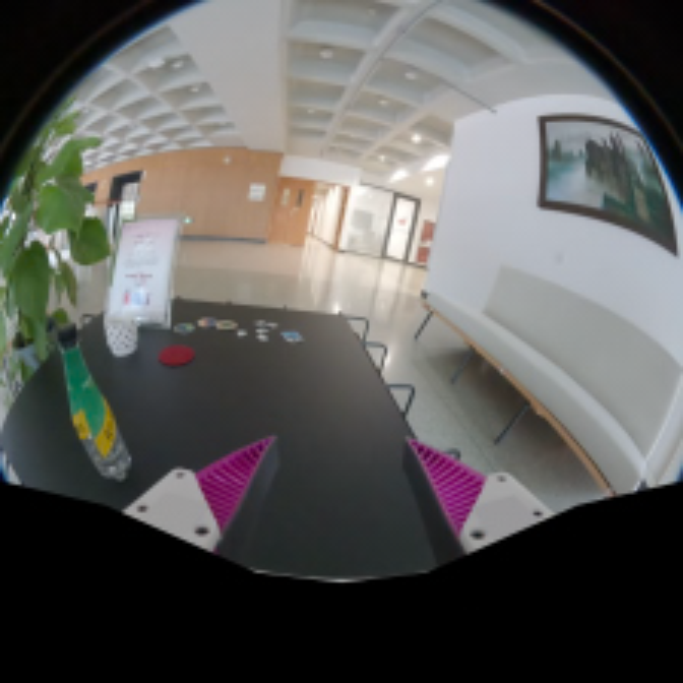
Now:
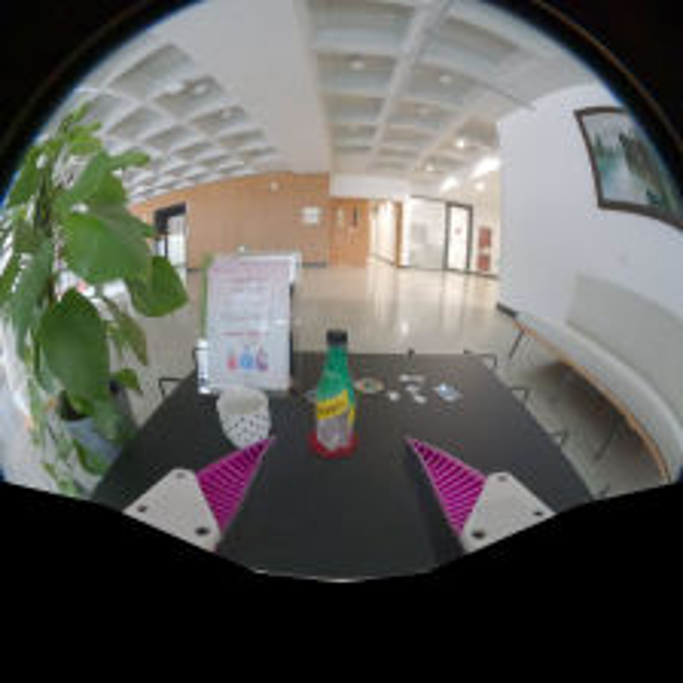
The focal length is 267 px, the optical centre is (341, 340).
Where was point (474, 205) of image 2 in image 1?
[421, 199]
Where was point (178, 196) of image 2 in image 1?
[137, 163]
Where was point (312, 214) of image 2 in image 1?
[258, 191]
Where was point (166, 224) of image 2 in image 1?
[120, 190]
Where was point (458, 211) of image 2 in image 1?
[405, 203]
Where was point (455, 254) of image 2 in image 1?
[396, 244]
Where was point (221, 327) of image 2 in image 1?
[123, 271]
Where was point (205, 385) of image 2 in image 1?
[107, 316]
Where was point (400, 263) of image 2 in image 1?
[338, 247]
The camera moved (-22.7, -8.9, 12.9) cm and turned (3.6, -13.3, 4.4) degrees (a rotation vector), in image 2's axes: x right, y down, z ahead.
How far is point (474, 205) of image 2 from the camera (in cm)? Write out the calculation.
In image 1: (421, 199)
Lens distortion: too large to triangulate
Depth ≈ 558.5 cm
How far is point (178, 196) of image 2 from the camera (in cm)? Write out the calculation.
In image 1: (137, 163)
Lens distortion: too large to triangulate
Depth ≈ 576.0 cm
